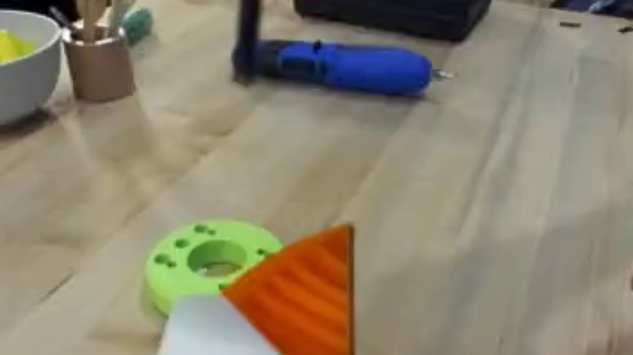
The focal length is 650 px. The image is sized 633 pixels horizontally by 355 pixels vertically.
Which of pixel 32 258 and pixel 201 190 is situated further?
pixel 201 190

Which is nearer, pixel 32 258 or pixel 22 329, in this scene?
pixel 22 329

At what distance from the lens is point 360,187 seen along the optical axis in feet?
1.706

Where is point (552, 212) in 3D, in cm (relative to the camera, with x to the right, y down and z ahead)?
(18.2, 2.7, 49.3)

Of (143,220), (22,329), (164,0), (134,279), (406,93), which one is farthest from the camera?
(164,0)

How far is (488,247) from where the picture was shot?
1.495 feet

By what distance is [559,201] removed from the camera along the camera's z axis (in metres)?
0.505

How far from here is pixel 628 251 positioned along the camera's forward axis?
453mm

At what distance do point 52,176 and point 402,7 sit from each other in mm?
461

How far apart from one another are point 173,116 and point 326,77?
15.6 centimetres

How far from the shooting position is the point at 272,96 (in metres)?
0.660

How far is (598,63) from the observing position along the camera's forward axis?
74.8cm

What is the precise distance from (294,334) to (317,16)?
75.6cm

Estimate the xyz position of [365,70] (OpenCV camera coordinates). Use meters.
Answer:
(0.049, -0.105, 0.645)

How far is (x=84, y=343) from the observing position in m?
0.377

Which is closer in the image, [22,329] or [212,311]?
[212,311]

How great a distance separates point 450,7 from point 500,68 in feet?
0.327

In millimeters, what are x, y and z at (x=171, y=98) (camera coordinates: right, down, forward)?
(-143, -77, 654)

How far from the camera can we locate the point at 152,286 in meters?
0.391

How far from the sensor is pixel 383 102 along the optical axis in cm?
65.4

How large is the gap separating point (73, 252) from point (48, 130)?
7.55 inches

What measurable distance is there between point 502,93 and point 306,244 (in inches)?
21.48

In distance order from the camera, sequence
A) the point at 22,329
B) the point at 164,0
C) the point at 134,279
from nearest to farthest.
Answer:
the point at 22,329, the point at 134,279, the point at 164,0
